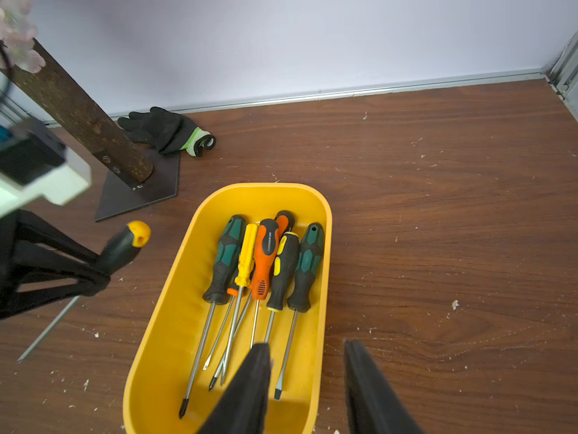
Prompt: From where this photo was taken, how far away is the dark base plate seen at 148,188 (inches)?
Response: Approximately 17.7 in.

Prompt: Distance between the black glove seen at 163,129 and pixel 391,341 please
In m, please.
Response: Close to 0.531 m.

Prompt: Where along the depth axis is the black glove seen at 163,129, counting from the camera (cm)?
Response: Looks like 50.7 cm.

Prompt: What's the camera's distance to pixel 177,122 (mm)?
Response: It's 500 mm away.

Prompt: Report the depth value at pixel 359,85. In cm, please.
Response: 47.1 cm or so.

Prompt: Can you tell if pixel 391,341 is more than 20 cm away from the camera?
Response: yep

